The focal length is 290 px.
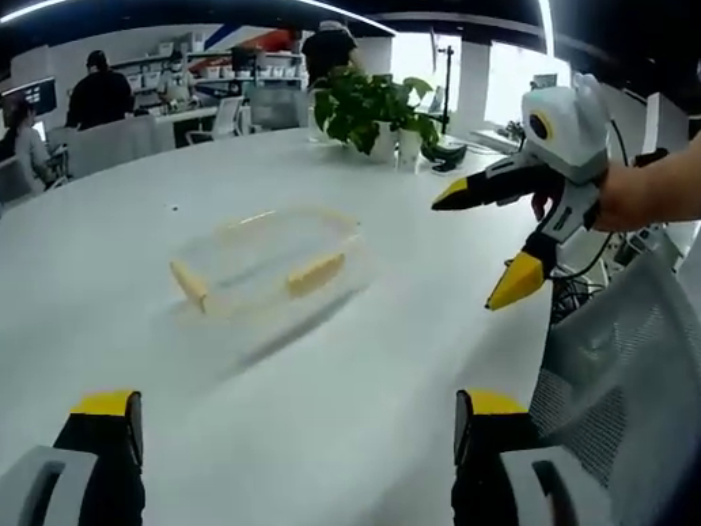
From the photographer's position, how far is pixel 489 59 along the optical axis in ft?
11.28

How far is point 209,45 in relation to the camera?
10.842 feet

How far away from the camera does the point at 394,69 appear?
4.35 metres

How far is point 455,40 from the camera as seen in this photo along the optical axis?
357.5 cm

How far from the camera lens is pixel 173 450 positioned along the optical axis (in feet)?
0.48

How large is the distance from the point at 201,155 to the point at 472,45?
195.28 inches

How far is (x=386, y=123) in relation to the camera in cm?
72.2

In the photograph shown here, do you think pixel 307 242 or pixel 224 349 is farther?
pixel 307 242

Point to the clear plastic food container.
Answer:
(266,261)

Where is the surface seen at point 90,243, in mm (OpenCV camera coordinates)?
(-439, -32, 343)

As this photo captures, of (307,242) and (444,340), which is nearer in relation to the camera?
(444,340)

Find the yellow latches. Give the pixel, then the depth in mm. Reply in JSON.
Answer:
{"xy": [313, 271], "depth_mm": 233}

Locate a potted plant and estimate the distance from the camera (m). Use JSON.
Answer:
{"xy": [371, 105], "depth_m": 0.684}

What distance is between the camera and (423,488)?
5.96 inches

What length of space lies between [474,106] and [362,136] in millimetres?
4433

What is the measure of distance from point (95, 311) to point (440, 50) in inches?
98.16

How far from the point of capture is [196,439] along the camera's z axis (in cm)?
16.0

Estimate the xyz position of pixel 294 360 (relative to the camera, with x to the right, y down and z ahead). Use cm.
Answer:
(-4.7, 8.4, 23.5)

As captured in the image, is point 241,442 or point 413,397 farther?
point 413,397

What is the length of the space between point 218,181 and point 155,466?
0.58 metres
